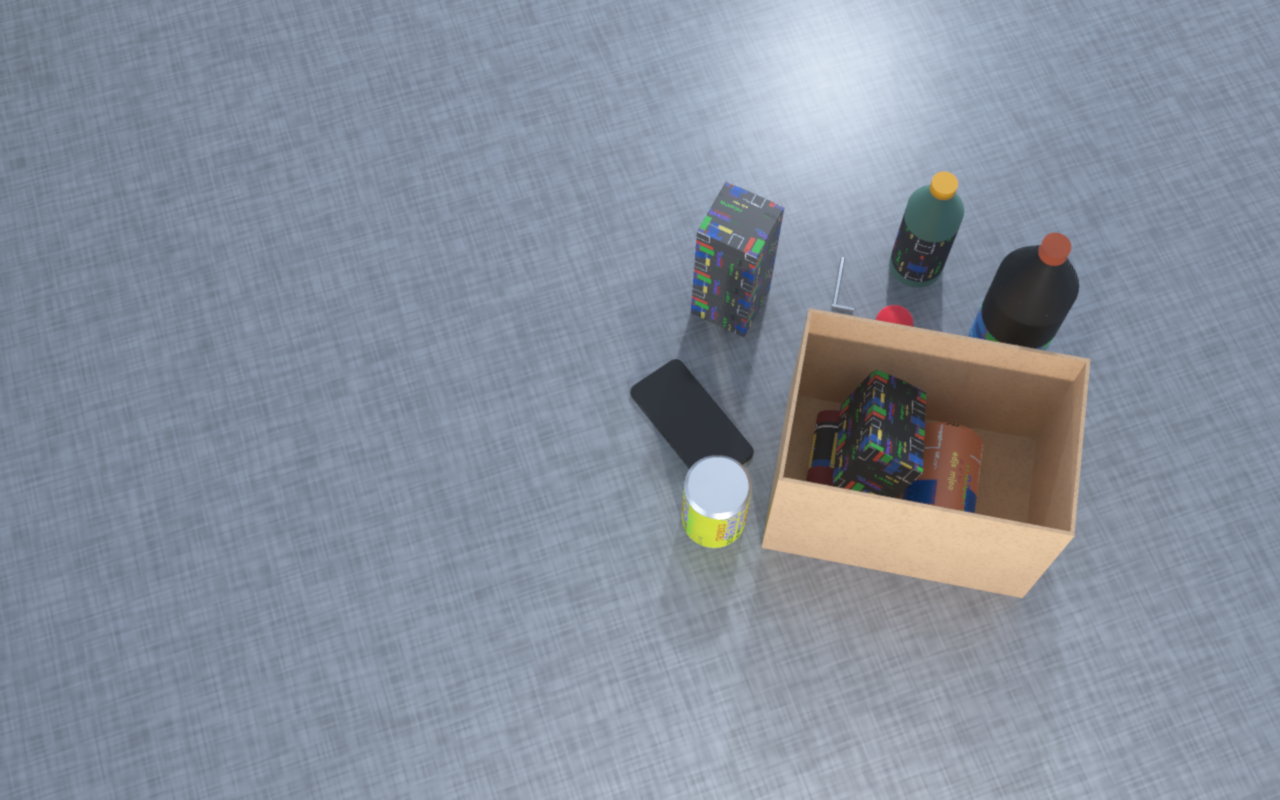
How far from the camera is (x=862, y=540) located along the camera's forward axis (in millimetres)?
1655

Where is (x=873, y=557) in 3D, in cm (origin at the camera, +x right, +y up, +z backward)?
(26.1, -17.6, -169.8)

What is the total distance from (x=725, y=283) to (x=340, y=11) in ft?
2.29

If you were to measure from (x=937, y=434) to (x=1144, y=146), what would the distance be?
54.7 cm

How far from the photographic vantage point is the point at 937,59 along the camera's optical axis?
79.45 inches

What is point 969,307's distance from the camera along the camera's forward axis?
73.62 inches

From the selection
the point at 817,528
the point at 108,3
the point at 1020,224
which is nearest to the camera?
the point at 817,528

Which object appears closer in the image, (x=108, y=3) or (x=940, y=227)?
(x=940, y=227)

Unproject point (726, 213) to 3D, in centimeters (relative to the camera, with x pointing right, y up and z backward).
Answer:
(9.6, 20.8, -169.1)

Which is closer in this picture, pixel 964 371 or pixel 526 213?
pixel 964 371

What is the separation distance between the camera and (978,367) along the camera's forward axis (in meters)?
1.66

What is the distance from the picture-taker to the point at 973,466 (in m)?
1.71

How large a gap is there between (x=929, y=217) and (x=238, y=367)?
83.9 cm

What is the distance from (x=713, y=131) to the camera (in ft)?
6.47

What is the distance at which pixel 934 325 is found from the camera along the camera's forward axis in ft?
6.10

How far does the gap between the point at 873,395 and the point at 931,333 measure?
11.0 cm

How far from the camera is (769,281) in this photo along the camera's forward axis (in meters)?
1.84
